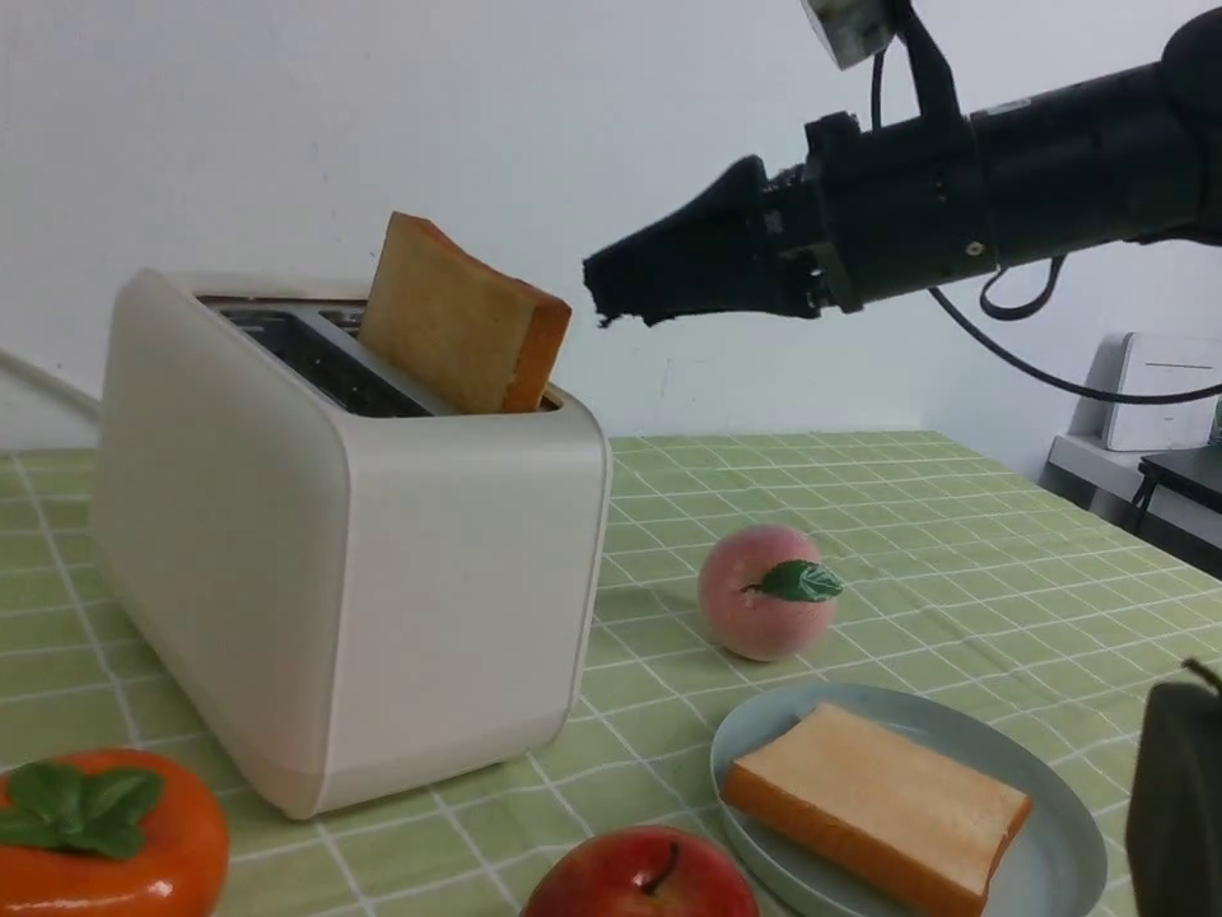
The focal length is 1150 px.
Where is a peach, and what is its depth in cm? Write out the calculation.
Position in the image: (769, 587)
Opposite edges: (728, 533), (802, 648)
Apparent size = √((802 − 728)² + (648 − 533)²) = 137 px
Real size ≈ 7.6 cm
Distance = focal length × real size ÷ apparent size = 1150 × 7.6 ÷ 137 = 63.8 cm
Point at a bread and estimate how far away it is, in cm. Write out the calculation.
Position in the image: (853, 791)
Opposite edges: (756, 751), (996, 865)
Apparent size = √((996 − 756)² + (865 − 751)²) = 266 px
Real size ≈ 11.2 cm
Distance = focal length × real size ÷ apparent size = 1150 × 11.2 ÷ 266 = 48.4 cm
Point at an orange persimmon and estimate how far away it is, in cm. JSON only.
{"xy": [89, 836], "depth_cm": 33.9}
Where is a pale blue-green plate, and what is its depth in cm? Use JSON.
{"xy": [1052, 870], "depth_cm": 53.2}
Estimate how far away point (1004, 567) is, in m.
0.889
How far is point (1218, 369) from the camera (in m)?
1.591
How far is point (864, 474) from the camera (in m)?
1.024
